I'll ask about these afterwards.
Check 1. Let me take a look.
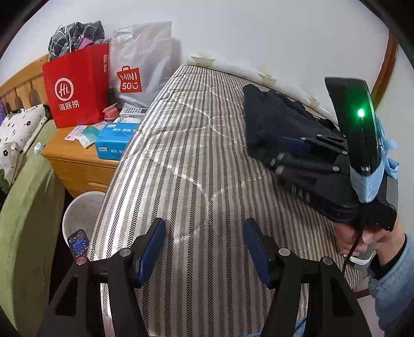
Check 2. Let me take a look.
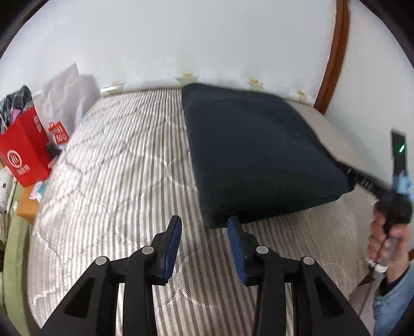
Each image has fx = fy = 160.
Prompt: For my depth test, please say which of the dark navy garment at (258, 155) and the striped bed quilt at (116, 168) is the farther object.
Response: The striped bed quilt

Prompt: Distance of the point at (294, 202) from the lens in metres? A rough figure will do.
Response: 0.16 metres

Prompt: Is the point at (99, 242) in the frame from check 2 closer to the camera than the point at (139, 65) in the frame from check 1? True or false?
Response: True

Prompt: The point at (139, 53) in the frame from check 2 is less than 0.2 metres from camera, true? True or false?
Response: False

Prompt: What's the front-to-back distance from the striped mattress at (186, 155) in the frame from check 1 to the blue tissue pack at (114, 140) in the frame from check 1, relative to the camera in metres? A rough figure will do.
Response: 0.14 metres

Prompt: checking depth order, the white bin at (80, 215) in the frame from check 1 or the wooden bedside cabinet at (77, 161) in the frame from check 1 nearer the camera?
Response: The wooden bedside cabinet

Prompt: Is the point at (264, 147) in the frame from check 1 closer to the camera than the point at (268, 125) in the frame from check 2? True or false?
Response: True

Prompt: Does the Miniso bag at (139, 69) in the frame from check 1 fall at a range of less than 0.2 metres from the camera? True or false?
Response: False

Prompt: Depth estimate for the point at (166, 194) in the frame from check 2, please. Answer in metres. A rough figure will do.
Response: 0.20 metres

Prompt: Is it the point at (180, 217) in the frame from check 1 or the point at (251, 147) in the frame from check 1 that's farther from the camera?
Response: The point at (251, 147) in the frame from check 1

